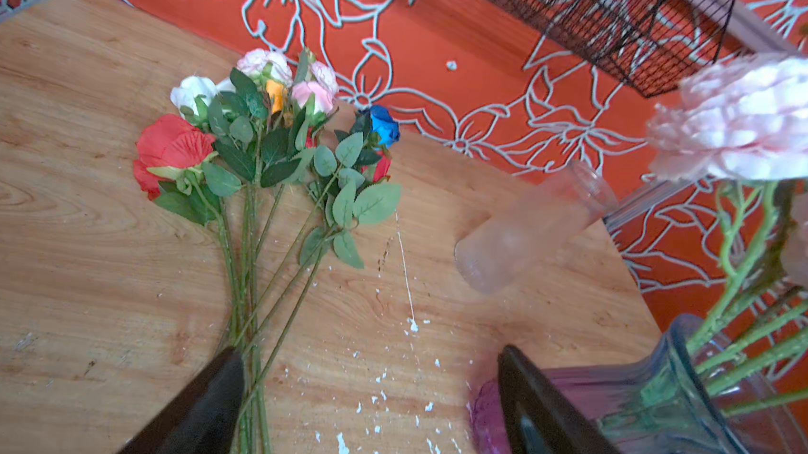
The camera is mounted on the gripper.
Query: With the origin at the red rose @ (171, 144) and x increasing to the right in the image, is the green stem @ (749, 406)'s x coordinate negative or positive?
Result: Positive
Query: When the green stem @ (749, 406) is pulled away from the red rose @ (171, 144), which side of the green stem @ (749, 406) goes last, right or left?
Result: Left
